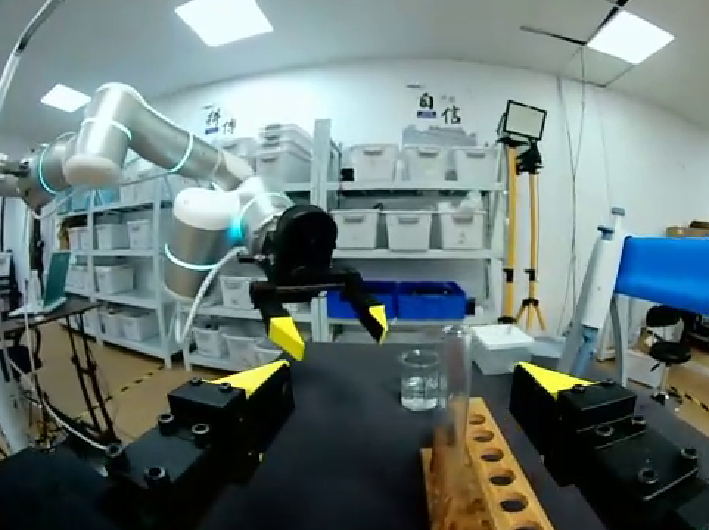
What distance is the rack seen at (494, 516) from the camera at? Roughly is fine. 137 millimeters
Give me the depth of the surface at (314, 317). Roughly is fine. 1965 millimeters
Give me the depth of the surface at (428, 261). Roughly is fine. 2369 millimeters
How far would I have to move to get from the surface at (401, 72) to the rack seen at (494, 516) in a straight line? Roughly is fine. 2836 millimeters
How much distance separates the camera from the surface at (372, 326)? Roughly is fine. 325 millimeters
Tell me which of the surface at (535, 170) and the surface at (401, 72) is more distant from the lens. The surface at (401, 72)
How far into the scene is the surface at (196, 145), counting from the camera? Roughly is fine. 610 millimeters
